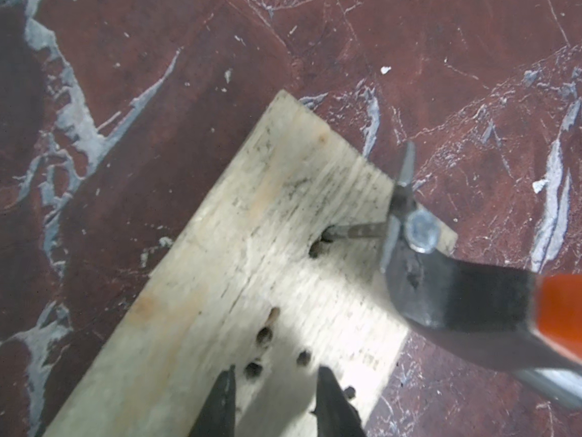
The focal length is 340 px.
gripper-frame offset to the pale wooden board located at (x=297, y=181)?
right: 0.7 cm; up: 4.1 cm; forward: 3.5 cm
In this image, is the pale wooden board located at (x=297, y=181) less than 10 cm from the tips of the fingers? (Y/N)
Y
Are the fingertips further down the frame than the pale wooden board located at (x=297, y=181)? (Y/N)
Y
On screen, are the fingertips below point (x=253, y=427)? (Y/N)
N
